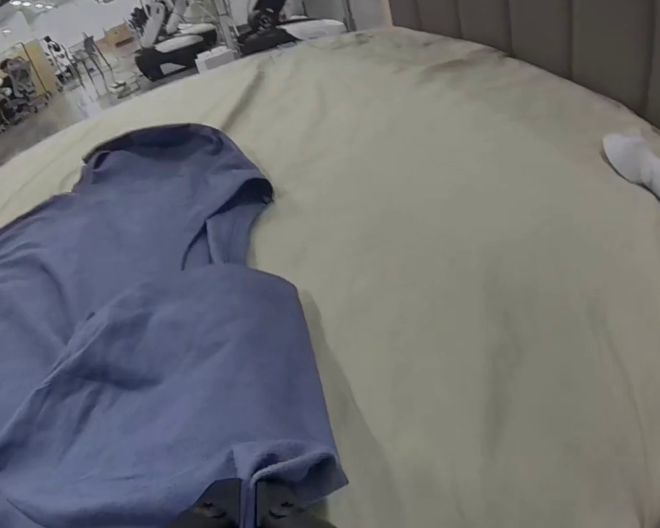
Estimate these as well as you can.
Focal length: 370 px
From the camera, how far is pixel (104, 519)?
4.6 inches from the camera.
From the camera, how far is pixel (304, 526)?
2.7 inches from the camera.
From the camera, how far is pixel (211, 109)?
22.8 inches from the camera.
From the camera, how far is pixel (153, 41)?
124.4 inches from the camera.
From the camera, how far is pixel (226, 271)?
9.1 inches from the camera.
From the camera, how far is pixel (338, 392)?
7.2 inches from the camera.
